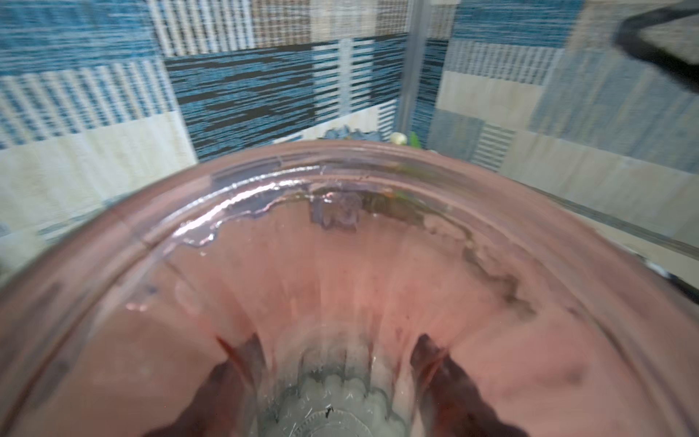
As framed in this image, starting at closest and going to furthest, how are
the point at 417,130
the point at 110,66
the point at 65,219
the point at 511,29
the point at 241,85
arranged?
the point at 110,66, the point at 65,219, the point at 241,85, the point at 511,29, the point at 417,130

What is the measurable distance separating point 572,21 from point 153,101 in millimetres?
680

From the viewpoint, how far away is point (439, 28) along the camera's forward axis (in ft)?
1.899

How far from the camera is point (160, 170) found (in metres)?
0.347

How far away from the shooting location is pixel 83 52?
25.4 cm

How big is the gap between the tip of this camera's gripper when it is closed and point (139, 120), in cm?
36.7

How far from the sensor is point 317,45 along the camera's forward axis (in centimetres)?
45.3

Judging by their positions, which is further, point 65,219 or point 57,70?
point 65,219

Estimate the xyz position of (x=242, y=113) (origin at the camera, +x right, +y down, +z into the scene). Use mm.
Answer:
(-157, -152, 403)

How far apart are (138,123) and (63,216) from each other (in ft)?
0.441

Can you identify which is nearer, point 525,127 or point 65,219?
point 65,219

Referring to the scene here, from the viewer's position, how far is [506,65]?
517 millimetres

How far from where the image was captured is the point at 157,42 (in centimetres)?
29.3

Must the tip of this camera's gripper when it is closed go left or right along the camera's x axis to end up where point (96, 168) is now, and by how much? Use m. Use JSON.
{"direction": "left", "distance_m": 0.293}

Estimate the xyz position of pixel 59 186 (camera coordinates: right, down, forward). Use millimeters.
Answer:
(-319, -27, 279)

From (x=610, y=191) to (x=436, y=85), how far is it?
0.417 meters

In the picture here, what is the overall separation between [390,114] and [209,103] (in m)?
0.502

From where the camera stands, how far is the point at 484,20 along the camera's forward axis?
51.4 cm

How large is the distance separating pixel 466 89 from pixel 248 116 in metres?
0.509

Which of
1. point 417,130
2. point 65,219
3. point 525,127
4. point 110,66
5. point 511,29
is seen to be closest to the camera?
point 110,66

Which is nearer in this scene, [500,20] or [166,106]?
[166,106]

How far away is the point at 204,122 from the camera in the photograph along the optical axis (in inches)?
14.39

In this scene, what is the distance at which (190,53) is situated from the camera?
321mm

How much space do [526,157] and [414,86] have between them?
0.325 metres

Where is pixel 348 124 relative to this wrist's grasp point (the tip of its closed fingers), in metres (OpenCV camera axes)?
(0.026, -0.252, 0.506)

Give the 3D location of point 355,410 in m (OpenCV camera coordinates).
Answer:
(0.013, 0.141, 0.185)
